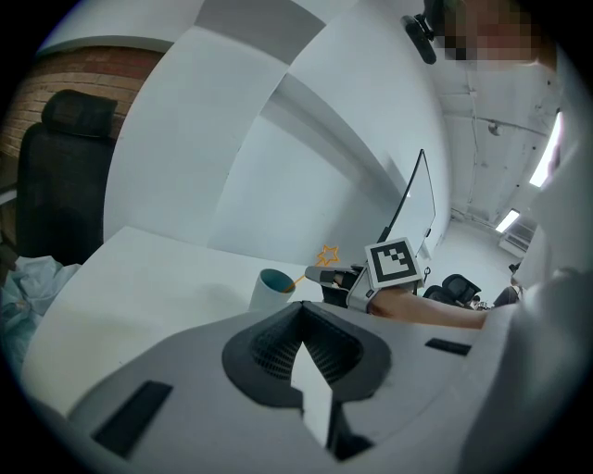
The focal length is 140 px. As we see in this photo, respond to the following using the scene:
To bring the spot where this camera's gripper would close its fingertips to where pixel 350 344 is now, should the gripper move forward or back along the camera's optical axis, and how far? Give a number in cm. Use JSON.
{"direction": "back", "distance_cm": 5.4}

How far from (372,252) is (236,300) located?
0.326 metres

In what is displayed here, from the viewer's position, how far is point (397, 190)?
36.19 inches

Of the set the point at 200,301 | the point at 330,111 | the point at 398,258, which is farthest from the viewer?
the point at 330,111

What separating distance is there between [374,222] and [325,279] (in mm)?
1179

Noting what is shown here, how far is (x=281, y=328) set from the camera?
0.074m

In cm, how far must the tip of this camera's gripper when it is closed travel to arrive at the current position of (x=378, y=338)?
6.6

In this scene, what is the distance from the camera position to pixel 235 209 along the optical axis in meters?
0.620

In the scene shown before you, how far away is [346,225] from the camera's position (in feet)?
3.350

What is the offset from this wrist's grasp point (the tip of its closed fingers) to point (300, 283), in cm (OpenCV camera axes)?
(0.0, 14.4, 43.2)

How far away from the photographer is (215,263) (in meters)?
0.405

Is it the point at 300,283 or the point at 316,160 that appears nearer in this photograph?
the point at 300,283

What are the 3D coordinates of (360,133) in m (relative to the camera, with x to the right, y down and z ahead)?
(0.312, -0.508, 0.578)

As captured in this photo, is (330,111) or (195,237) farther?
(330,111)

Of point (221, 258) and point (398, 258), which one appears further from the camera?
point (221, 258)

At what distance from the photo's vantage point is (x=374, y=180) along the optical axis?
0.967 meters

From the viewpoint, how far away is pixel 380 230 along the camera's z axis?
128.6 centimetres

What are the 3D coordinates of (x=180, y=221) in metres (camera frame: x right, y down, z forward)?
(-0.389, -0.042, 0.378)

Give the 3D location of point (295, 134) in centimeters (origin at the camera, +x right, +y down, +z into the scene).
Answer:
(-1.7, -48.7, 59.4)

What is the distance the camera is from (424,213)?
100.6cm

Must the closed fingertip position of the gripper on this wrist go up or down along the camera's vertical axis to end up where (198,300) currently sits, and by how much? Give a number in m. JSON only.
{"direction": "down", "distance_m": 0.094}

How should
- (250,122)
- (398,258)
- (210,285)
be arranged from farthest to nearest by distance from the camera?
(250,122)
(210,285)
(398,258)

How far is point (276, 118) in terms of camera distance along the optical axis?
1.721 ft

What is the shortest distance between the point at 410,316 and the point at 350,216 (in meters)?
0.928

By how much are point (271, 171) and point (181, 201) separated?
0.410m

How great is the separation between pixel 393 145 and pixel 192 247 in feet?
3.947

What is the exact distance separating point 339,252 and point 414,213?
65.5 centimetres
